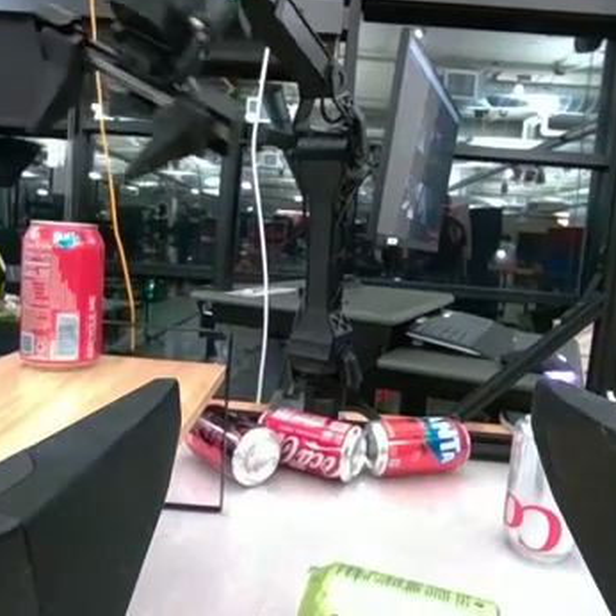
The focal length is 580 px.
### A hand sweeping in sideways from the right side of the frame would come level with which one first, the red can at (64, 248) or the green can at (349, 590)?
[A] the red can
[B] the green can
B

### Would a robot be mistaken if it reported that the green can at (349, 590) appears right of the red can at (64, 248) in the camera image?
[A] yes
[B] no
B

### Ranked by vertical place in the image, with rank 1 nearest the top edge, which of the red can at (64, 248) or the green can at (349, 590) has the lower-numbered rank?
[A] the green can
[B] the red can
B

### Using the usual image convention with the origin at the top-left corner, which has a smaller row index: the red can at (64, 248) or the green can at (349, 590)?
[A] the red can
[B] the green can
A

